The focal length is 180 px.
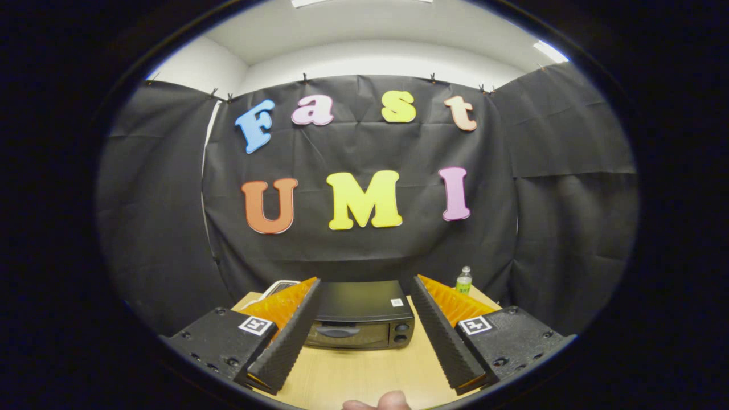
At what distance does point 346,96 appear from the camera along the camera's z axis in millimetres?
840

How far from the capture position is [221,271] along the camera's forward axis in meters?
0.69

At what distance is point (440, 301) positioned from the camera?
0.319 ft

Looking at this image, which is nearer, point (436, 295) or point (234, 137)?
point (436, 295)

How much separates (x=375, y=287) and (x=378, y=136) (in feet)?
2.55

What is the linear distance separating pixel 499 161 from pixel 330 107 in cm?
104.2

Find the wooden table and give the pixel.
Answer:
(353, 369)

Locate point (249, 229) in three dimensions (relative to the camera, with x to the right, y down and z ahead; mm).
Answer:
(-607, 123, 778)

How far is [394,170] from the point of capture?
2.879 ft

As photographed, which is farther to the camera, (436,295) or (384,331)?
(384,331)

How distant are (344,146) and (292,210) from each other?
0.44 metres

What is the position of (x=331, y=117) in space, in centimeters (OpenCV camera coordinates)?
(-20.0, -54.5, 83.9)

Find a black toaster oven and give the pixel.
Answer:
[365, 312]

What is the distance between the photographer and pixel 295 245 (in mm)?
808

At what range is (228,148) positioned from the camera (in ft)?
2.54

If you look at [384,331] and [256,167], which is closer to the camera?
[384,331]

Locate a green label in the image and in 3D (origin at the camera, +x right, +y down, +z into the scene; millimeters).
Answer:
(464, 281), at (348, 308, 557)

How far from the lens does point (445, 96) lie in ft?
2.92

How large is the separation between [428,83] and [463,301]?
4.355 ft

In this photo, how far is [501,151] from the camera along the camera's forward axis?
87.0 centimetres
